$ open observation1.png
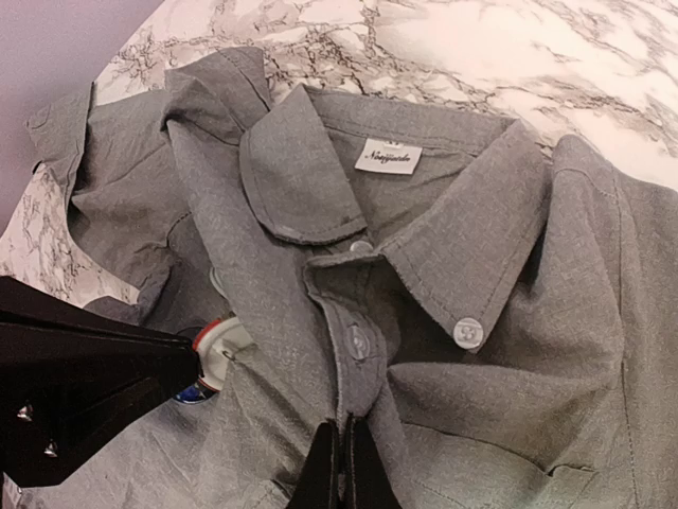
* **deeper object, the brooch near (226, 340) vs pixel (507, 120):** pixel (507, 120)
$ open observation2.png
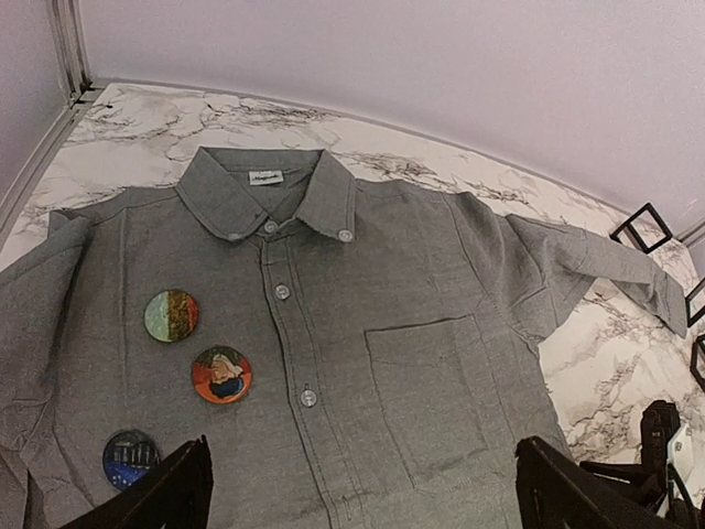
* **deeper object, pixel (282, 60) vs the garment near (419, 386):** pixel (282, 60)
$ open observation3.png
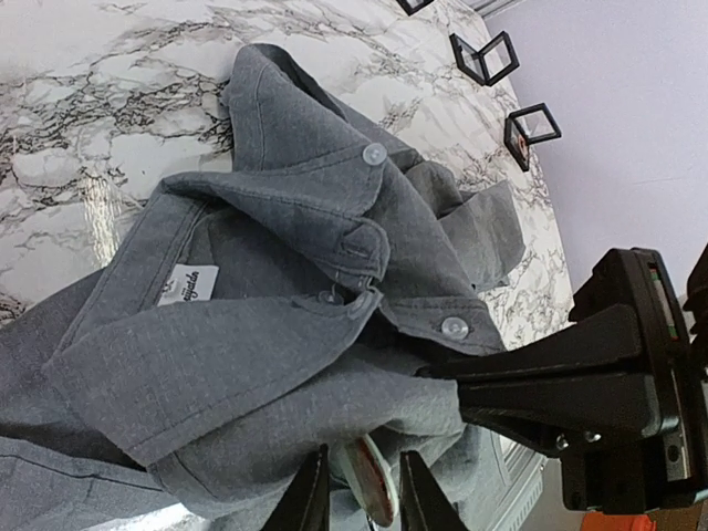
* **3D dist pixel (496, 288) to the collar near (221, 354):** 376 mm
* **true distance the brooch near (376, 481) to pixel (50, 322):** 162 mm
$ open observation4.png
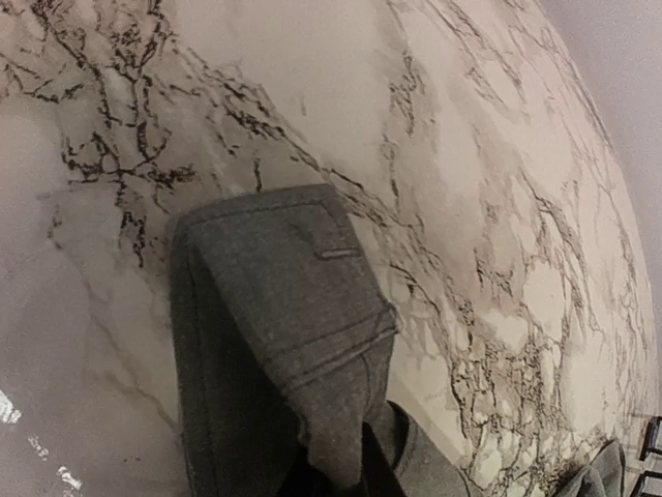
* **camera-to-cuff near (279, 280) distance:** 96 mm
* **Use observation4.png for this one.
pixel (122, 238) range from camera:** 78 mm
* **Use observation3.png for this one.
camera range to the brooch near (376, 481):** 97 mm
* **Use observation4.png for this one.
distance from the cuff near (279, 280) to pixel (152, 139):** 54 mm
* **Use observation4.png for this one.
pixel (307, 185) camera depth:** 105 mm
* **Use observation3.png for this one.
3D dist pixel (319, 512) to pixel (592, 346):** 95 mm
